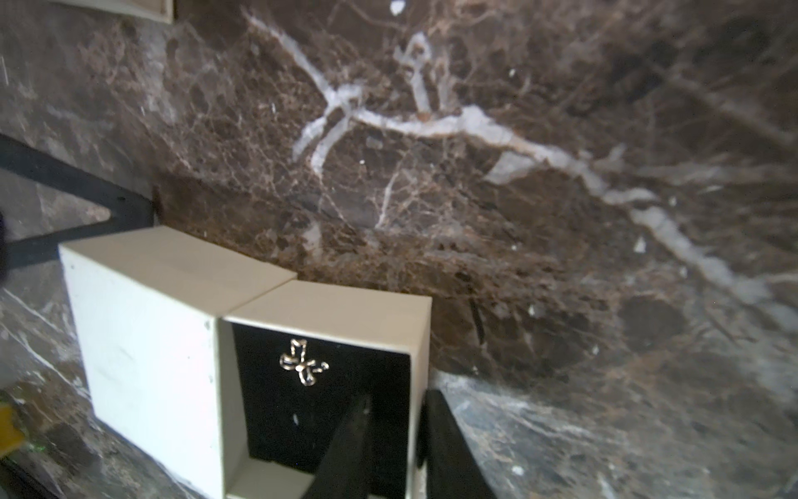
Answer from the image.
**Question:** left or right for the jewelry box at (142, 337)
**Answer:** left

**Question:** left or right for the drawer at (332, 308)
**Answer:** left

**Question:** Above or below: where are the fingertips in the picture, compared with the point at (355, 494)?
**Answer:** above

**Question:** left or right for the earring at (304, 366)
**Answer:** left

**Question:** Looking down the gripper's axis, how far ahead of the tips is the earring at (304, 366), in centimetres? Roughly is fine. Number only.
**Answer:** 1

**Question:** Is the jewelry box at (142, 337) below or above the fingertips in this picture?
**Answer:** above

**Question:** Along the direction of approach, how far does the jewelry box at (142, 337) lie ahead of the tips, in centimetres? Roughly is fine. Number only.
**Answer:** 1

